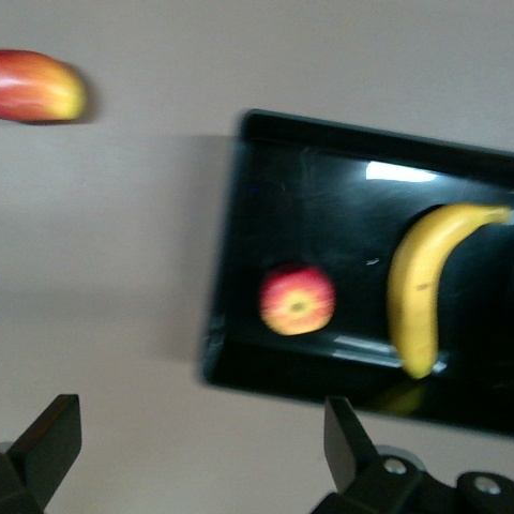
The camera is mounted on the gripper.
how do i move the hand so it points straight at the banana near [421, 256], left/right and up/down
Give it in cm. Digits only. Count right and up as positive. +19.9, +4.6
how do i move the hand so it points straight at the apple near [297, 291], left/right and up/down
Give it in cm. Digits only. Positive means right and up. +7.4, +1.4
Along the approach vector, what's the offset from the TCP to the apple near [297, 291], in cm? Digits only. 22.6
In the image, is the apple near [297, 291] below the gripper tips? no
